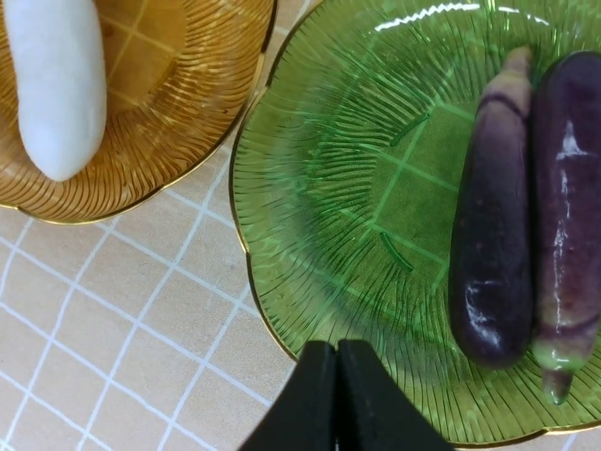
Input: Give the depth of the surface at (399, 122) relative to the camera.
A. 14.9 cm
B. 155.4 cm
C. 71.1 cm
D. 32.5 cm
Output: D. 32.5 cm
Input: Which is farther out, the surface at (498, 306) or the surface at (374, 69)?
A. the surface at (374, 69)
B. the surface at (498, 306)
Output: A. the surface at (374, 69)
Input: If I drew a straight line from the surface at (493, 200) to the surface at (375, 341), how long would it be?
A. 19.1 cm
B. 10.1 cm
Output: B. 10.1 cm
